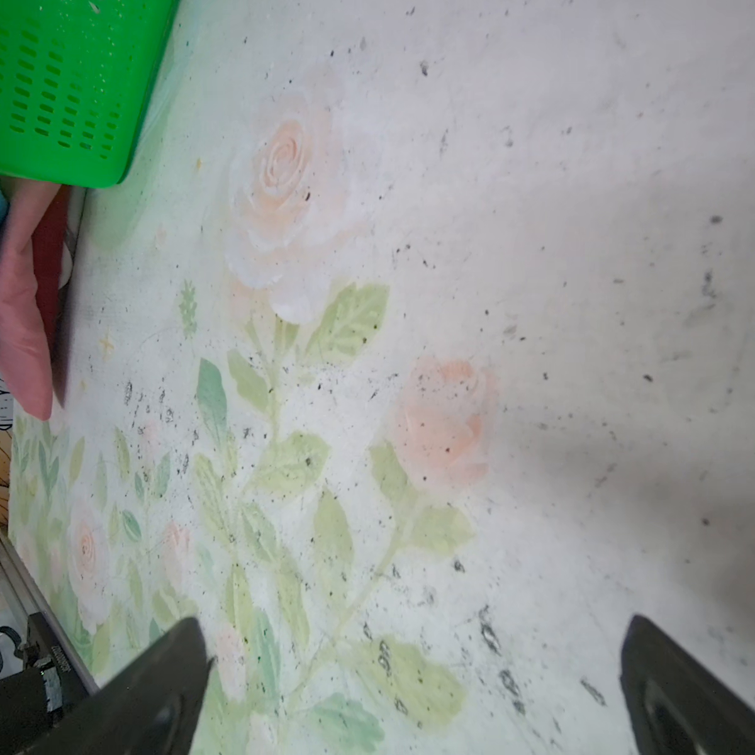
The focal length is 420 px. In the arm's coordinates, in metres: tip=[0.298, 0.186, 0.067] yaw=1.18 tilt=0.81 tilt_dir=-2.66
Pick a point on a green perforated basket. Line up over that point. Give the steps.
Green perforated basket: pixel (31, 74)
Spot straight below the gripper: (513, 566)
Offset right in the picture: about -0.266 m
Offset up in the picture: about 0.230 m
Picture right, in the arm's axes = (cos(yaw), sin(yaw)) = (cos(1.18), sin(1.18)) = (0.381, 0.925)
Picture up, in the arm's axes = (-sin(yaw), cos(yaw)) = (-0.925, 0.381)
Move = offset right * picture right + offset up * picture up = -0.266 * (0.381, 0.925) + 0.230 * (-0.925, 0.381) = (-0.314, -0.158) m
Goal = tip + move = (0.298, 0.186) + (-0.314, -0.158) = (-0.016, 0.028) m
Length of the move = sqrt((-0.314)^2 + (-0.158)^2) = 0.352 m
Already lined up (within 0.02 m)? 0.352 >= 0.02, so no
